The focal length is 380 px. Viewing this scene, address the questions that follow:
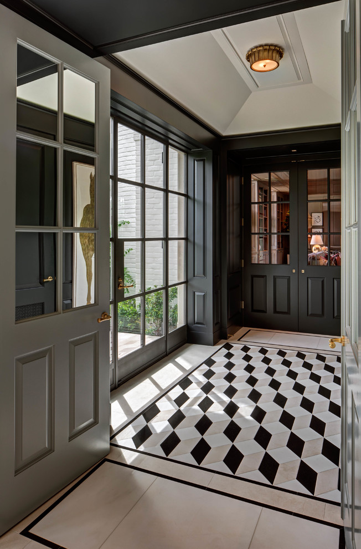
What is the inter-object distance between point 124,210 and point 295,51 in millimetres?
1965

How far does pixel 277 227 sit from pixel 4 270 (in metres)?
4.41

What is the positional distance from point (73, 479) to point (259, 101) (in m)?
4.03

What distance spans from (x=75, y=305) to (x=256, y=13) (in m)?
1.68

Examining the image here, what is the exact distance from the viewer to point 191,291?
479 centimetres

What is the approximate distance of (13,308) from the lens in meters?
1.70

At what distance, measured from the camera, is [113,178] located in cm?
324

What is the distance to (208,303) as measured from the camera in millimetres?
4715

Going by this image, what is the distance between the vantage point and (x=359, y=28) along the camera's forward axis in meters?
1.04

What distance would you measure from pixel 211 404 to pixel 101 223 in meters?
1.72

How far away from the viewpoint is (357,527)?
1.06 metres

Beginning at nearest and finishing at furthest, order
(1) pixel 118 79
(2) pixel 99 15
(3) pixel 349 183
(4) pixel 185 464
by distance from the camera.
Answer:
1. (3) pixel 349 183
2. (2) pixel 99 15
3. (4) pixel 185 464
4. (1) pixel 118 79

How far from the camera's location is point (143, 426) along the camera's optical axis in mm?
2693

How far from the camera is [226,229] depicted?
4.91 metres

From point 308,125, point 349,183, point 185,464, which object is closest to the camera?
point 349,183

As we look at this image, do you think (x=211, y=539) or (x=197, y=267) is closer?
(x=211, y=539)

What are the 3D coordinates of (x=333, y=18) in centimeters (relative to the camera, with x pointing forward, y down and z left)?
(271, -181, -108)

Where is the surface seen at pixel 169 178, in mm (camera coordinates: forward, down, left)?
(4258, -1063, 126)

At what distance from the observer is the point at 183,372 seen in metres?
3.76

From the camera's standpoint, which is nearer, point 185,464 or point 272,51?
point 185,464

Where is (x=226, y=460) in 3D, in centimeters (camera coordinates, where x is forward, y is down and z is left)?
(228, 111, -27)

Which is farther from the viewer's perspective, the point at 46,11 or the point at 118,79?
the point at 118,79

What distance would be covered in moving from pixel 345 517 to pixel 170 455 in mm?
1036
